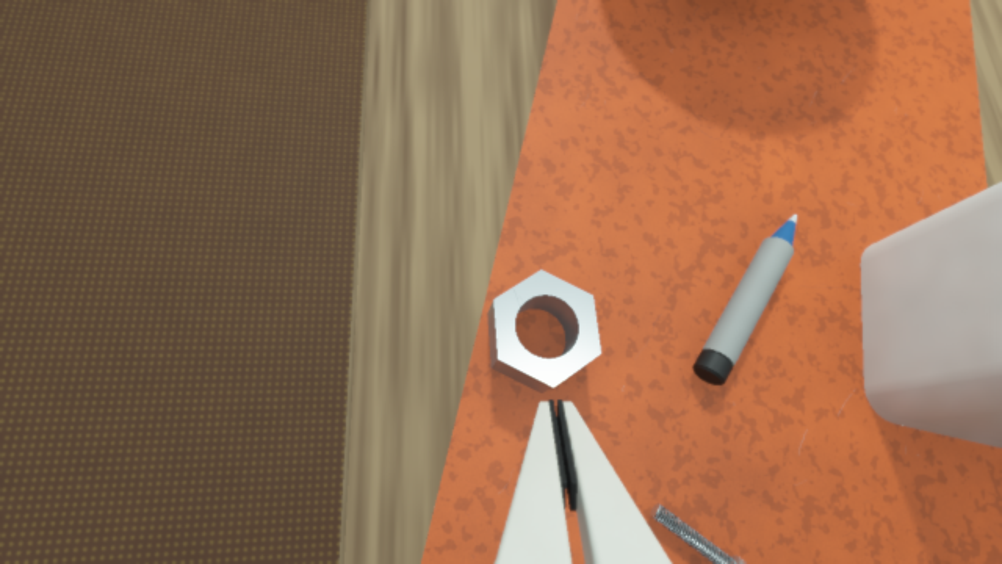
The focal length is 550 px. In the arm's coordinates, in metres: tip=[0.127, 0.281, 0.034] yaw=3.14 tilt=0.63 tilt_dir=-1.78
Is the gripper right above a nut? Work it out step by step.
Nut: at (559, 306)
Spot straight below the gripper: (517, 426)
Error right in the image ≈ 0.015 m
Error up in the image ≈ 0.044 m
Image right, in the arm's axes = (cos(yaw), sin(yaw)) = (cos(3.14), sin(3.14)) = (-1.000, 0.002)
Image up, in the arm's axes = (-sin(yaw), cos(yaw)) = (-0.002, -1.000)
Move = error right × image right + error up × image up = 0.015 × (-1.000, 0.002) + 0.044 × (-0.002, -1.000) = (-0.015, -0.044) m
Goal = tip + move = (0.127, 0.281) + (-0.015, -0.044) = (0.112, 0.237) m
Distance to move = √((-0.015)² + (-0.044)²) = 0.046 m
Lined up (within 0.02 m)? 0.046 ≥ 0.02, so no
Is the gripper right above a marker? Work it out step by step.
Marker: at (746, 306)
Spot straight below the gripper: (517, 426)
Error right in the image ≈ 0.094 m
Error up in the image ≈ 0.048 m
Image right, in the arm's axes = (cos(yaw), sin(yaw)) = (cos(3.14), sin(3.14)) = (-1.000, 0.002)
Image up, in the arm's axes = (-sin(yaw), cos(yaw)) = (-0.002, -1.000)
Move = error right × image right + error up × image up = 0.094 × (-1.000, 0.002) + 0.048 × (-0.002, -1.000) = (-0.094, -0.048) m
Goal = tip + move = (0.127, 0.281) + (-0.094, -0.048) = (0.033, 0.233) m
Distance to move = √((-0.094)² + (-0.048)²) = 0.106 m
Lined up (within 0.02 m)? 0.106 ≥ 0.02, so no
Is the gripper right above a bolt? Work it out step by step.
Bolt: at (692, 536)
Spot straight below the gripper: (517, 426)
Error right in the image ≈ 0.064 m
Error up in the image ≈ -0.039 m
Image right, in the arm's axes = (cos(yaw), sin(yaw)) = (cos(3.14), sin(3.14)) = (-1.000, 0.002)
Image up, in the arm's axes = (-sin(yaw), cos(yaw)) = (-0.002, -1.000)
Move = error right × image right + error up × image up = 0.064 × (-1.000, 0.002) + (-0.039) × (-0.002, -1.000) = (-0.064, 0.039) m
Goal = tip + move = (0.127, 0.281) + (-0.064, 0.039) = (0.063, 0.320) m
Distance to move = √((-0.064)² + 0.039²) = 0.075 m
Lined up (within 0.02 m)? 0.075 ≥ 0.02, so no
